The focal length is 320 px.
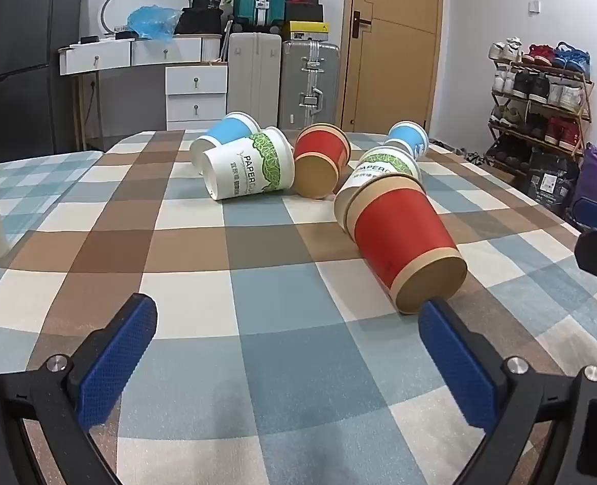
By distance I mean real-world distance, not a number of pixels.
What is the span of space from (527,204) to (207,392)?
54.0cm

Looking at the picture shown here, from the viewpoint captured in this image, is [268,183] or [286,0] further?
[286,0]

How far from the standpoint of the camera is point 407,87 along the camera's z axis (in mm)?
2555

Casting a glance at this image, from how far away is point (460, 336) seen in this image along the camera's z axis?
0.271 feet

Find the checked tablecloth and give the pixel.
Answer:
(244,345)

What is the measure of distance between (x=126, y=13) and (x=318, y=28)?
141.7 centimetres

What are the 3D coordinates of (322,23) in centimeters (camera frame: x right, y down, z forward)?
(16.9, -141.8, 168.8)

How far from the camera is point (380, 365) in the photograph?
0.588 feet

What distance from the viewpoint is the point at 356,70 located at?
235.7 cm

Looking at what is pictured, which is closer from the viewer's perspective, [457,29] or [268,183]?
[268,183]

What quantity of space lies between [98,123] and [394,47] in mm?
2633

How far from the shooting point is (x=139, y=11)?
4.350 feet

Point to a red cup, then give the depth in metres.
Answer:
(407,243), 0.211 metres

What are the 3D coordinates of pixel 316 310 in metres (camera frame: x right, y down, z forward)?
(0.013, 0.048, 0.219)

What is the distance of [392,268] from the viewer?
0.214m

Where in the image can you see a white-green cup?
(384,171)

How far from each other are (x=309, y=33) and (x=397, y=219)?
1.966 metres

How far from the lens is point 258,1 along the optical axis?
4.745 ft

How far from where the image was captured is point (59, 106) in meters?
1.538

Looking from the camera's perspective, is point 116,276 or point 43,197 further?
point 43,197
